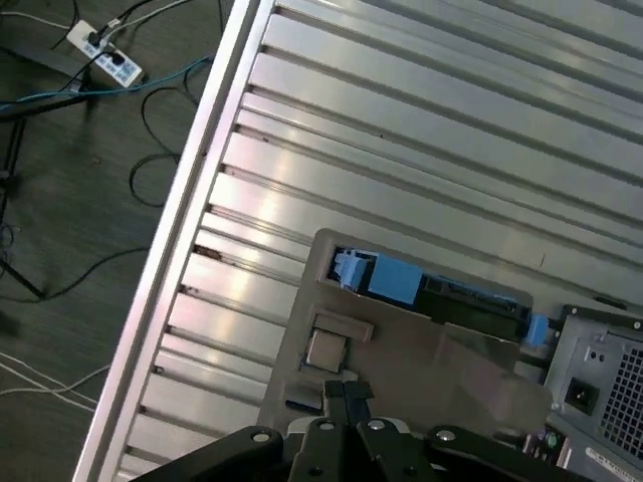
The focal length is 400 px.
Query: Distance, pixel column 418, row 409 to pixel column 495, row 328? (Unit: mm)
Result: 182
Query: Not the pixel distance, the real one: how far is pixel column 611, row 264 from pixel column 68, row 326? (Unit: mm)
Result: 1337
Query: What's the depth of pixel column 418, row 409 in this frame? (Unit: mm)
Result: 372
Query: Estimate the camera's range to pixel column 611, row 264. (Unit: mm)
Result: 387
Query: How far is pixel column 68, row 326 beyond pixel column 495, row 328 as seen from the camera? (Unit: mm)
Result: 968
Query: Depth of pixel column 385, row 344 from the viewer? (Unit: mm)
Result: 370
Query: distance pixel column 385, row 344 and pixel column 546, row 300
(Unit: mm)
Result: 164
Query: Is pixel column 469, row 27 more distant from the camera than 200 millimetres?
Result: Yes
